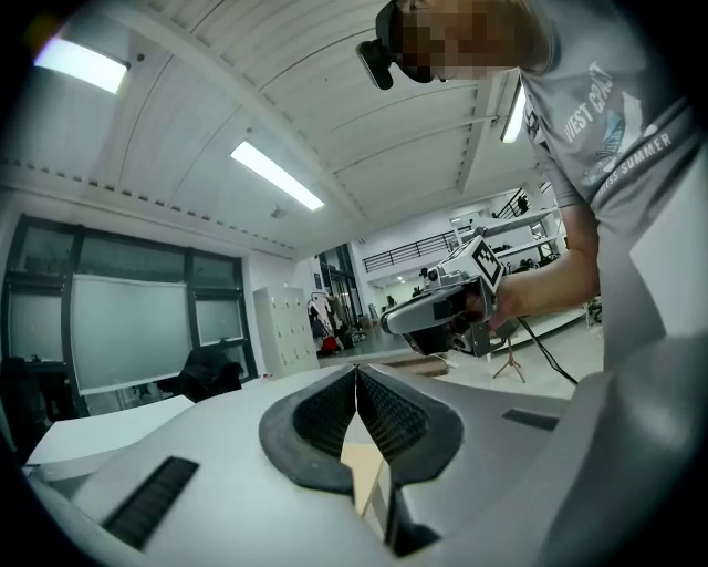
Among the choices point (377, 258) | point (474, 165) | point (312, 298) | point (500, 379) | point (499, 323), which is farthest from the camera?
point (377, 258)

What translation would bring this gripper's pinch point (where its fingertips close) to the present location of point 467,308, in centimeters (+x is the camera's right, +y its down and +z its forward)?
(14.0, -2.1, 8.5)

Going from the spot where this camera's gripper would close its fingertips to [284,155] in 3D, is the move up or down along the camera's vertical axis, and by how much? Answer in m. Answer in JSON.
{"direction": "up", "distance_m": 1.483}

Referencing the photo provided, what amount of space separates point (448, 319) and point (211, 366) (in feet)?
4.889

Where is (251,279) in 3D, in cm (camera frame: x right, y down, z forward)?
(-185.8, -7.3, 272.2)

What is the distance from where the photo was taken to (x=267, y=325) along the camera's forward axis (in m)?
2.465

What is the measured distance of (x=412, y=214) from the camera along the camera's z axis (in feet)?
9.896

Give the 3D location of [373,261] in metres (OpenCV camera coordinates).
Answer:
(0.554, -0.667, 5.058)

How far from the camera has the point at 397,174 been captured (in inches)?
87.45

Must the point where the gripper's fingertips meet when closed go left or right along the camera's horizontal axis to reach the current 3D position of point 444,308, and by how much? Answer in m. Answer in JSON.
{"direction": "right", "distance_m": 0.096}

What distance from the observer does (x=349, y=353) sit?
3510 millimetres

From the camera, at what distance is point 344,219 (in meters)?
3.212

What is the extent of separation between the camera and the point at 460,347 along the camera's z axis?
0.672ft

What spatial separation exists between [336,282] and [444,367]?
12.008ft

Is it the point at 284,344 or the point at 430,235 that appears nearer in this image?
the point at 284,344

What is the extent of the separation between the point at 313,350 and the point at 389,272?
301.9cm

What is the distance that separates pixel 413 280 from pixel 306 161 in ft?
13.562

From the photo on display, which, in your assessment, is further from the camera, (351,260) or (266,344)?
(351,260)

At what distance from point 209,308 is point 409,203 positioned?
402.6 cm

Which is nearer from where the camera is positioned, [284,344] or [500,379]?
[500,379]

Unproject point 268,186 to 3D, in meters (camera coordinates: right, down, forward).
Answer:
(-1.144, -1.279, 1.875)

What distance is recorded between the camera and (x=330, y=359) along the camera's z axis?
10.963 ft

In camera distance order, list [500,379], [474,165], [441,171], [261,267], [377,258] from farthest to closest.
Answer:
[377,258], [261,267], [441,171], [474,165], [500,379]

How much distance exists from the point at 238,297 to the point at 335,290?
275.6 cm

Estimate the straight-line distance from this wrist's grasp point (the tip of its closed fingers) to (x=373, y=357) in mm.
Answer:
3302

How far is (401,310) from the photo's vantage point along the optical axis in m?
0.180

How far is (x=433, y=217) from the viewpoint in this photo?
474.0cm
